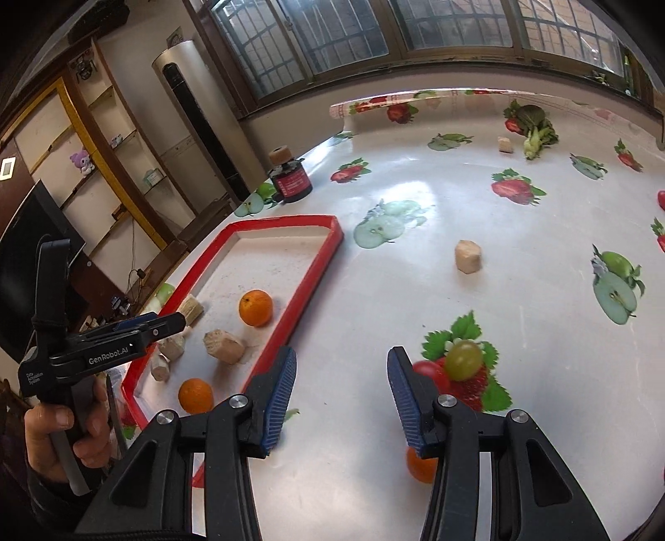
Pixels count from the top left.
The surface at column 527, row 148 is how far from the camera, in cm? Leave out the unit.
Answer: 27.1
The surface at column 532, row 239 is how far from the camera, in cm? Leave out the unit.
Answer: 19.7
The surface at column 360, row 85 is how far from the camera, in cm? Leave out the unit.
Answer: 108.4
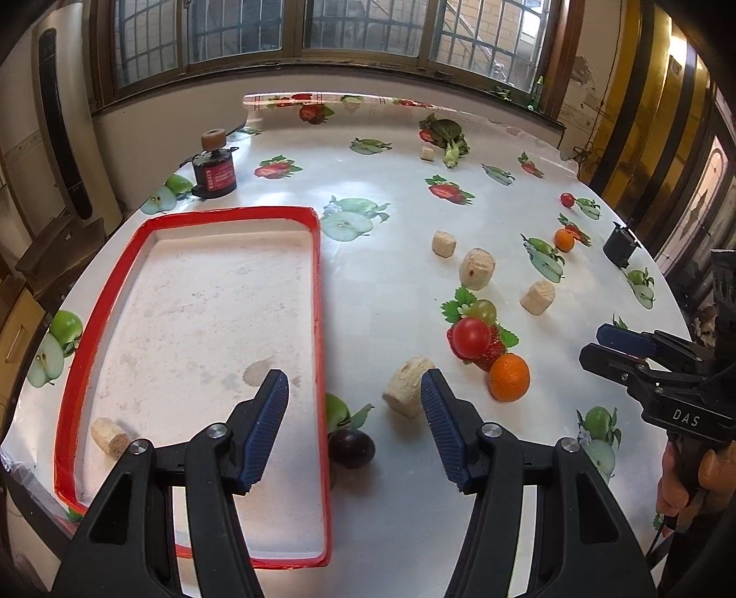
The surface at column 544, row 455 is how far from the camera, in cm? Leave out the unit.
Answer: 6.3
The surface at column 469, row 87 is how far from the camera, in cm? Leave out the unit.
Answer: 93.7
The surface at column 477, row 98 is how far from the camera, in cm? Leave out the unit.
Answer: 98.8
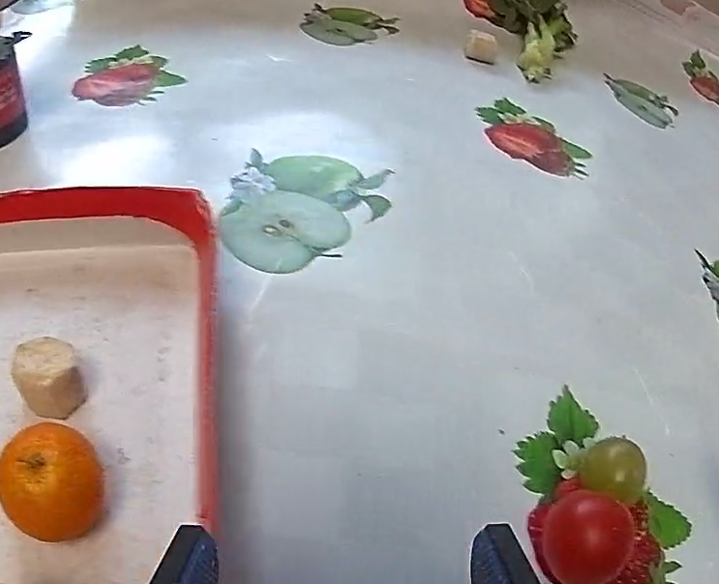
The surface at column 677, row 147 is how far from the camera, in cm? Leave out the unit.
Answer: 43.1
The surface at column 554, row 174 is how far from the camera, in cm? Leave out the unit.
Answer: 34.9
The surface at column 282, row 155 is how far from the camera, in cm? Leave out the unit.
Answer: 31.4
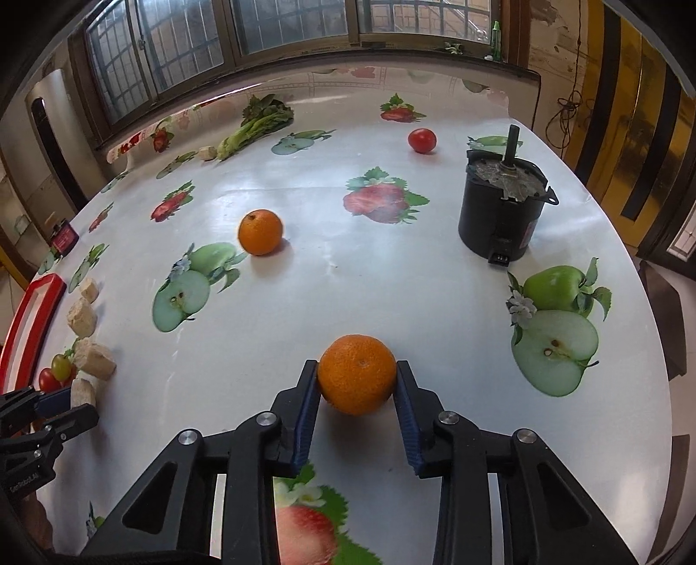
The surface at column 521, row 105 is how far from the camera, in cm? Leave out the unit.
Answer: 74.4
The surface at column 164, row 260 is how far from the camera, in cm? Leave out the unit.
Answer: 20.6
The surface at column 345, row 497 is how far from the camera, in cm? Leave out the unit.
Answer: 9.9
